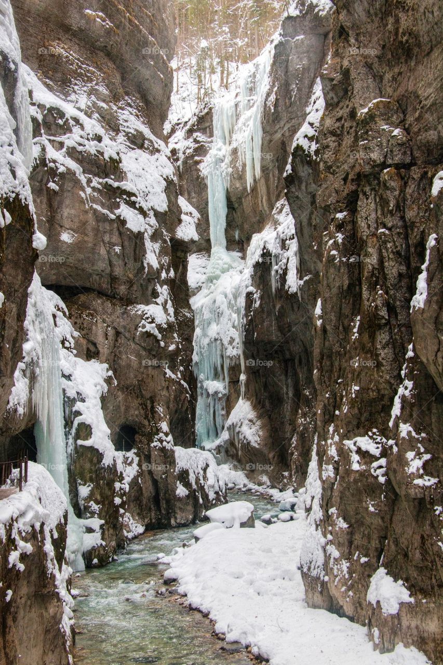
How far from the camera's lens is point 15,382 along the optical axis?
9836 millimetres

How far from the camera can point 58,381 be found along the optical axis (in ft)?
45.0

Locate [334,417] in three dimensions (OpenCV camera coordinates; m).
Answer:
(2.07, 1.56, 9.90)

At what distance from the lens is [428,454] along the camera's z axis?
23.8 ft

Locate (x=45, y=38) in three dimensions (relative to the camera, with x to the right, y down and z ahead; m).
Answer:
(-6.63, -11.09, 20.39)

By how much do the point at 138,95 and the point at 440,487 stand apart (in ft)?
75.4

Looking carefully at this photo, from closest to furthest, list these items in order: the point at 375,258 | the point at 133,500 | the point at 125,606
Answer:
the point at 375,258 < the point at 125,606 < the point at 133,500

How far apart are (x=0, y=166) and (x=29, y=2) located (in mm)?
17216

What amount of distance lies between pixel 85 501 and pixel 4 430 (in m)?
5.65

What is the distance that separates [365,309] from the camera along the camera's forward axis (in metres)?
9.06

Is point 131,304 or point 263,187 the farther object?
point 263,187

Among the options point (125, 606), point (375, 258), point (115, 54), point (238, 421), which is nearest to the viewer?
point (375, 258)

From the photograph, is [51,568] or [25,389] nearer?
[51,568]

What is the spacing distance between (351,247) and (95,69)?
1703cm

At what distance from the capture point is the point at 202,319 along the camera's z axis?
1270 inches

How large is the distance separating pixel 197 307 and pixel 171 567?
2041cm

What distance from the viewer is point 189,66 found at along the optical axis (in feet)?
160

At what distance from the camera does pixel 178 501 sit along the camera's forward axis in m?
19.7

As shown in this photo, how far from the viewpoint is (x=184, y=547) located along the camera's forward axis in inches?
636

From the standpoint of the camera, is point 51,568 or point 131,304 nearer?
point 51,568

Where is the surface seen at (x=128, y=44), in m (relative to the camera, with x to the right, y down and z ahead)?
(-4.06, -12.56, 23.56)

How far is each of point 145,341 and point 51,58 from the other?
1128 centimetres

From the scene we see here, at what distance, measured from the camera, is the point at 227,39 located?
153 feet
